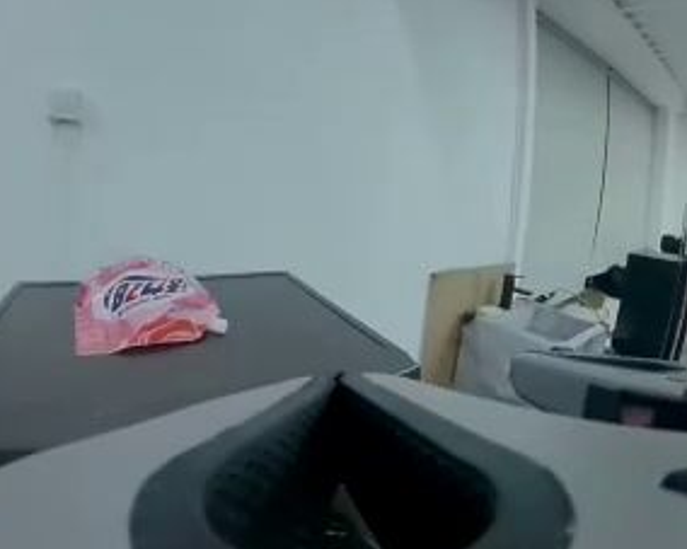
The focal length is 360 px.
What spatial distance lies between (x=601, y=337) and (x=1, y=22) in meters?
2.38

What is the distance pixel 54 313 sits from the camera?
51.4cm

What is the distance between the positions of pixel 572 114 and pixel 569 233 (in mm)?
882

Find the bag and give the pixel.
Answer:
[146,303]

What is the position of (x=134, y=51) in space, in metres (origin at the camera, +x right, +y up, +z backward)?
(-0.562, 0.569, -0.756)

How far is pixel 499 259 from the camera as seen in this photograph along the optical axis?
1.81 meters

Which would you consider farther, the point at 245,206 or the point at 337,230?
the point at 337,230

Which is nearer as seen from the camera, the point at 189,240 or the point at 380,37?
the point at 189,240

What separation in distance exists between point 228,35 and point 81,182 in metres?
0.59

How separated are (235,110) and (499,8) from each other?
1.44 m

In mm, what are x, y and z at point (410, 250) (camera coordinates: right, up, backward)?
(266, 92, -1455)

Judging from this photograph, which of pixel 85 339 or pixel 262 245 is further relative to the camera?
pixel 262 245

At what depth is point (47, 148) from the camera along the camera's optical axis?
728mm

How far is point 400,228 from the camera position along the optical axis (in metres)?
1.40

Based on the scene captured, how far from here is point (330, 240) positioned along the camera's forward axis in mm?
1245

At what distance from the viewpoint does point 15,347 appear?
0.40 m

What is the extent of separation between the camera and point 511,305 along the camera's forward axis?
5.788ft

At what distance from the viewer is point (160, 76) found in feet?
2.67
